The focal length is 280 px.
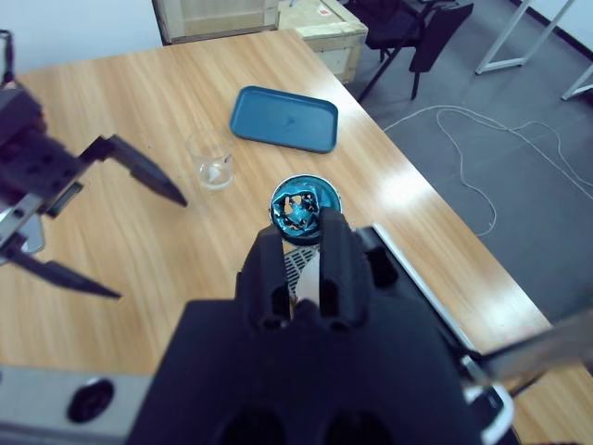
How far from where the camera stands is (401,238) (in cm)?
53.5

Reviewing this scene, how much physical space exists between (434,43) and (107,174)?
5.951 feet

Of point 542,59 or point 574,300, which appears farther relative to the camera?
point 542,59

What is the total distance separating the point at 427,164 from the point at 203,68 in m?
1.51

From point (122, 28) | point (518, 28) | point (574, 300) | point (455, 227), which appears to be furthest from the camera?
point (518, 28)

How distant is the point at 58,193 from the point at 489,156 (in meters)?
2.33

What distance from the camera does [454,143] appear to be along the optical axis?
1.91 metres

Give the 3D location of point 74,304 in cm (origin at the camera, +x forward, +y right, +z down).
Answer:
(39.0, -32.9, 9.9)

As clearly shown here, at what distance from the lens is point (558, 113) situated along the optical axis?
2370 millimetres

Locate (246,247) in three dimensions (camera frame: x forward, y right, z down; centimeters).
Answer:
(47.4, -9.8, 2.0)

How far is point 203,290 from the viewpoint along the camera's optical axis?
0.43 meters

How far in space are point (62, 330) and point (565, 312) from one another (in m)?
2.03

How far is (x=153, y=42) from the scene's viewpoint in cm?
71.7

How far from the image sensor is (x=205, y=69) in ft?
2.22

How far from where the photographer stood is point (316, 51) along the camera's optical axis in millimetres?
1221

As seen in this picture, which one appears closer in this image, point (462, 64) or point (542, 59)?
point (462, 64)

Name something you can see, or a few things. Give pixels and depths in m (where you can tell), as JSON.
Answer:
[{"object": "glass", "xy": [210, 159]}, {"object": "blue tray", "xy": [284, 119], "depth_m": 0.635}, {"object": "blue capsule", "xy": [296, 199]}]

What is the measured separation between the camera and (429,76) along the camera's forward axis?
2.26m
